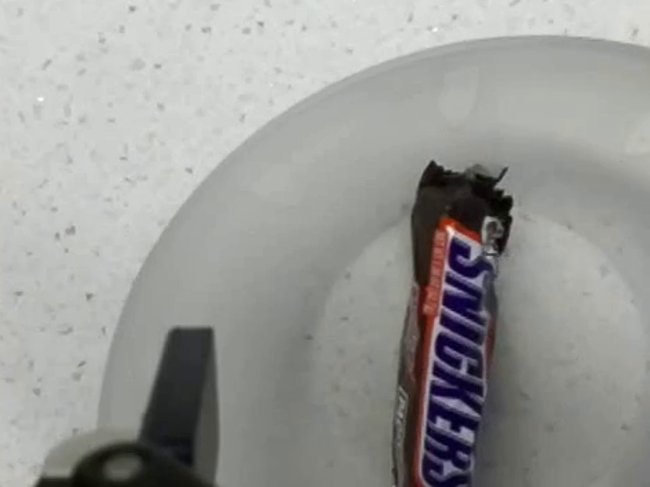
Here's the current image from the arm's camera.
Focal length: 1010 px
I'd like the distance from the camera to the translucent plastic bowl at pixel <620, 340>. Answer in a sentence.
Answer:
The translucent plastic bowl at pixel <620, 340> is at a depth of 13.0 inches.
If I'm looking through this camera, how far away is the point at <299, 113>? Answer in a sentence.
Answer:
The camera sees the point at <299, 113> at a depth of 12.0 inches.
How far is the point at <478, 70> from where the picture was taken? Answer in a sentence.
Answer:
The estimated depth of the point at <478, 70> from the camera is 11.7 inches.
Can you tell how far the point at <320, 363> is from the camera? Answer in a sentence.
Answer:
From the viewpoint of this photo, the point at <320, 363> is 13.1 inches away.
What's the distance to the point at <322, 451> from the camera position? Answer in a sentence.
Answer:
The range from the camera to the point at <322, 451> is 13.2 inches.
